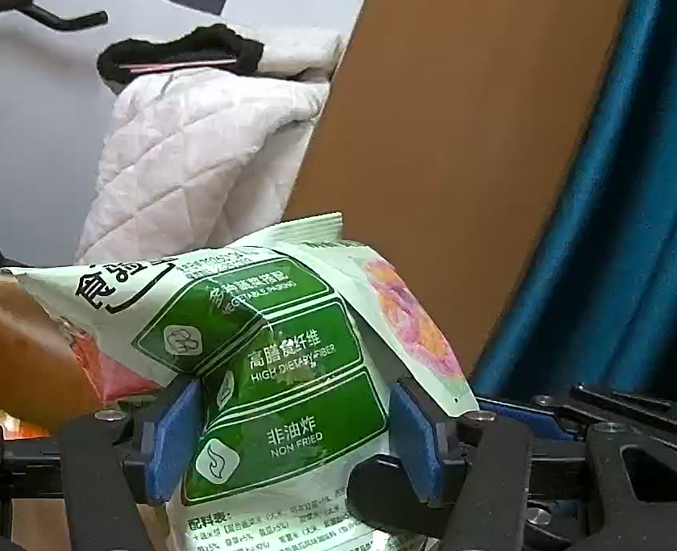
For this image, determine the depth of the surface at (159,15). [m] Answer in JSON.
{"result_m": 1.230}

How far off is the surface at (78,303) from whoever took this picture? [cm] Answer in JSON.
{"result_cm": 12.5}

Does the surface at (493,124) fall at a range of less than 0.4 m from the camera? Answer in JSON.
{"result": false}

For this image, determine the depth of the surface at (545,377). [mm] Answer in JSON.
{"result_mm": 758}

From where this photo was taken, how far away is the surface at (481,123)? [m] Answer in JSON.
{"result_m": 0.735}

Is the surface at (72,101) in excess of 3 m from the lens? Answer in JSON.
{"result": false}

